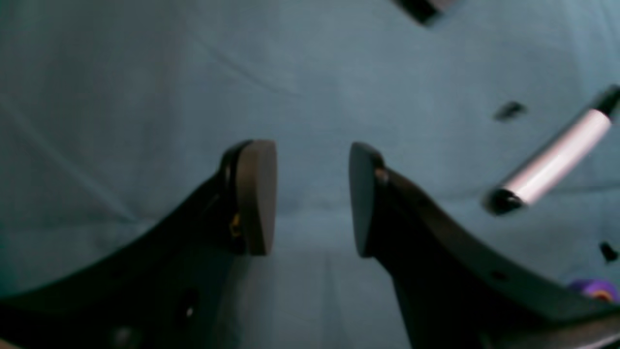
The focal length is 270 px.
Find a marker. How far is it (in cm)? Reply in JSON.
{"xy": [552, 160], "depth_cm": 19.1}
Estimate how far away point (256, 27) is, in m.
0.203
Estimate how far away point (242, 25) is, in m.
0.203
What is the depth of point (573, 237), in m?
0.191
